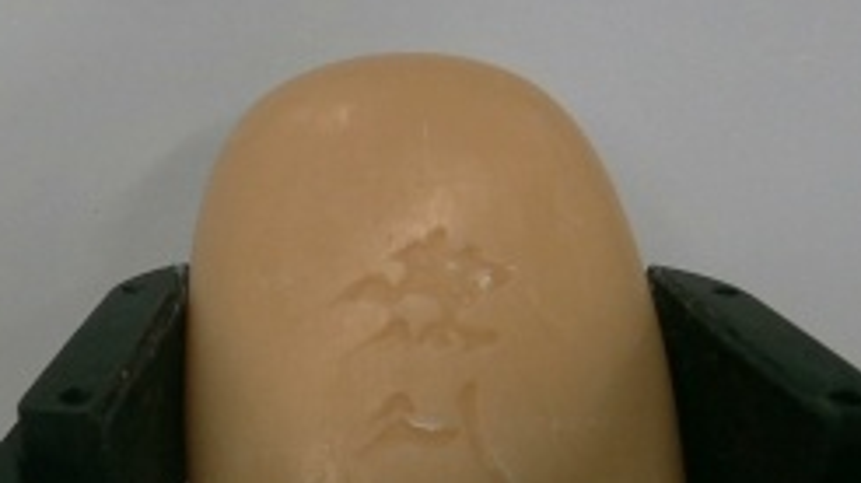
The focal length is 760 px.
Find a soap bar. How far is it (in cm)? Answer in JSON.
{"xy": [439, 481], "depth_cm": 7.3}
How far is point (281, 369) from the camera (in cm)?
7.8
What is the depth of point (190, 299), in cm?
9.0
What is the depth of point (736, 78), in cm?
13.7
